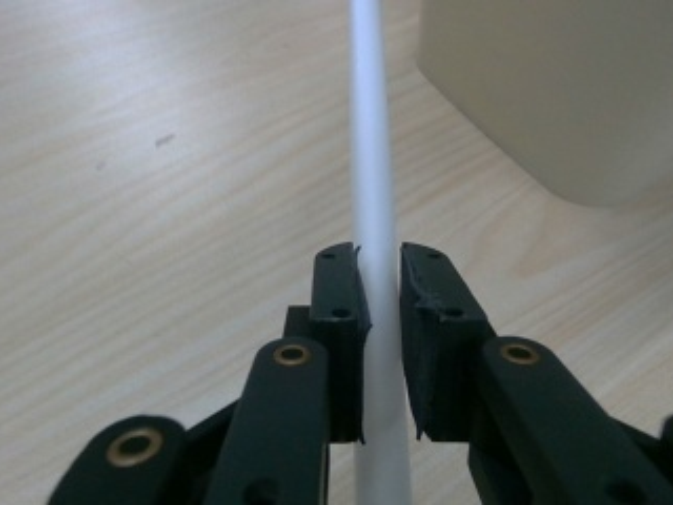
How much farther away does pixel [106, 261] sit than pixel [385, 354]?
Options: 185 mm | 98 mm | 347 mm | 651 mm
98 mm
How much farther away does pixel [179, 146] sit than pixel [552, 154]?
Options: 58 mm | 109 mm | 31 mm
31 mm
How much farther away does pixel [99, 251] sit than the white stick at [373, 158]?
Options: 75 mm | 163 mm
75 mm
